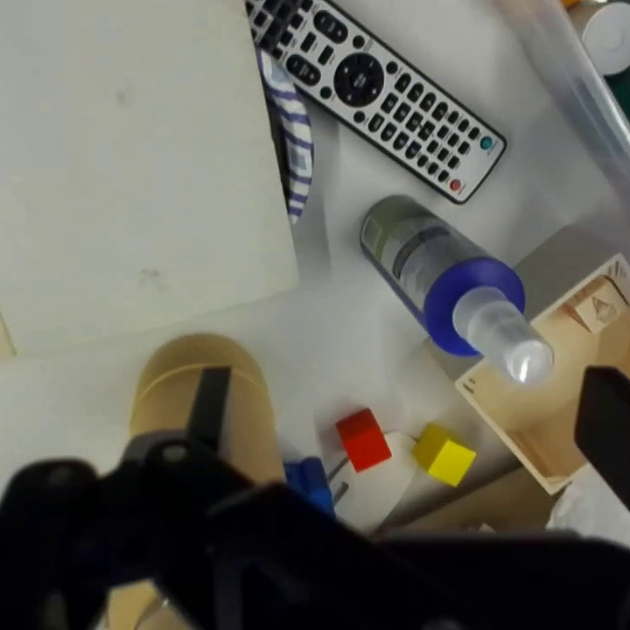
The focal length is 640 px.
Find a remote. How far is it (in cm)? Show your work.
Pixel: (353, 75)
Edge pixels: (341, 120), (394, 52)
Span in the image = sqrt((394 - 341)^2 + (120 - 52)^2) = 86 px
Real span ≈ 4.9 cm
Depth = focal length * real span / span in the image = 640 * 4.9 / 86 = 36.5 cm
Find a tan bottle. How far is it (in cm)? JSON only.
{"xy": [260, 449], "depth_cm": 35.8}
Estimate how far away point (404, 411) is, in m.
0.492
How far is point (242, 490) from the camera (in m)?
0.100
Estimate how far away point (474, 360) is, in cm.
43.0
